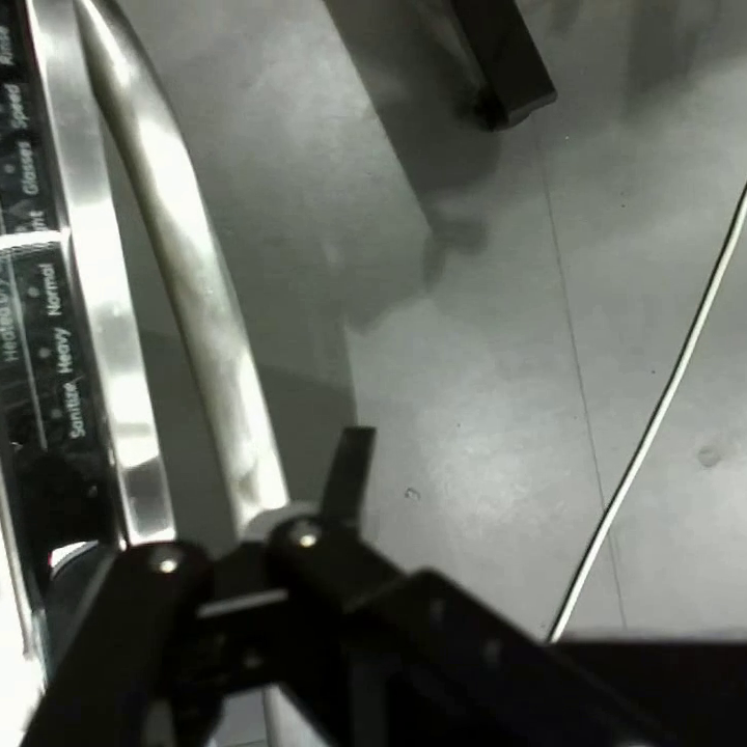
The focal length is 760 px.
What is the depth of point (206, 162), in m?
0.910
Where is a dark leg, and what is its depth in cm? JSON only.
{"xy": [507, 62], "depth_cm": 84.1}
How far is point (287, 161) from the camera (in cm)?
91.4
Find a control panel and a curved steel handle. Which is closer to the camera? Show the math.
Control panel: at (26, 343), depth ≈ 23.3 cm
Curved steel handle: at (192, 269), depth ≈ 30.2 cm
Comparison: 23.3 < 30.2
Closer: control panel
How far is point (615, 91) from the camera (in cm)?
91.6
